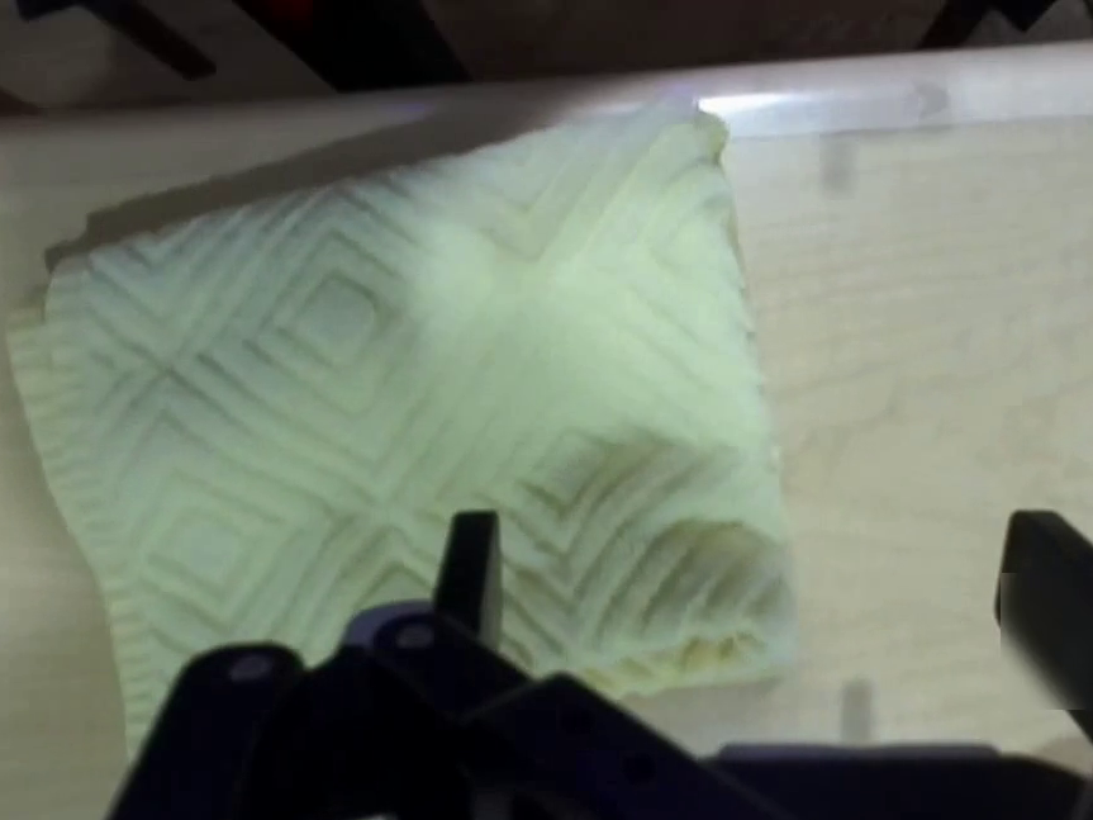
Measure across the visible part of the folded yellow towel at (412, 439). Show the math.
Actual span ≈ 21.2 cm
Endpoints: (54, 497), (763, 383)
Span in the image = √((763 − 54)² + (497 − 383)²) = 718 px
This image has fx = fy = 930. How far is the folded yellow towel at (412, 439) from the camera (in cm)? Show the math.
Distance = focal length × actual span ÷ span in the image = 930 × 21.2 ÷ 718 = 27.5 cm
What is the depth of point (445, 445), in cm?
26.4
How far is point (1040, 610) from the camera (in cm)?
14.5
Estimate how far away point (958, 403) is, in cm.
28.4
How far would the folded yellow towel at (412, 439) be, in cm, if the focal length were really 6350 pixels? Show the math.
Distance = focal length × actual span ÷ span in the image = 6350 × 21.2 ÷ 718 = 187.5 cm
